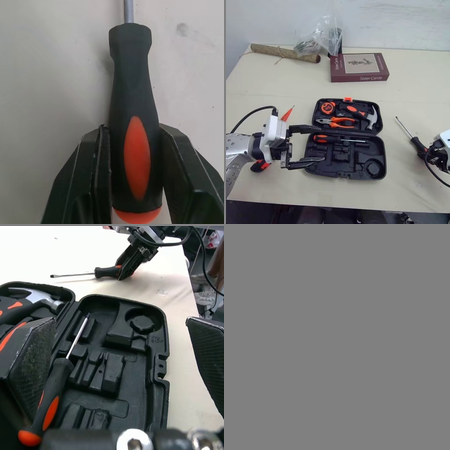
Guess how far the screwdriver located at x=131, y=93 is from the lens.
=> 3.2 in.
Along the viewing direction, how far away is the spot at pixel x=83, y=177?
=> 2.3 in.
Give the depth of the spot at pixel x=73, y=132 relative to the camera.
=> 3.8 in.
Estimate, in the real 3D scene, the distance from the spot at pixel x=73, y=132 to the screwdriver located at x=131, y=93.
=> 1.5 in.
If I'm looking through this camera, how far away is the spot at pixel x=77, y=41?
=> 4.2 in.
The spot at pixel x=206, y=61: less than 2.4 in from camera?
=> No.
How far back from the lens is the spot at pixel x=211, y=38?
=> 4.4 in.
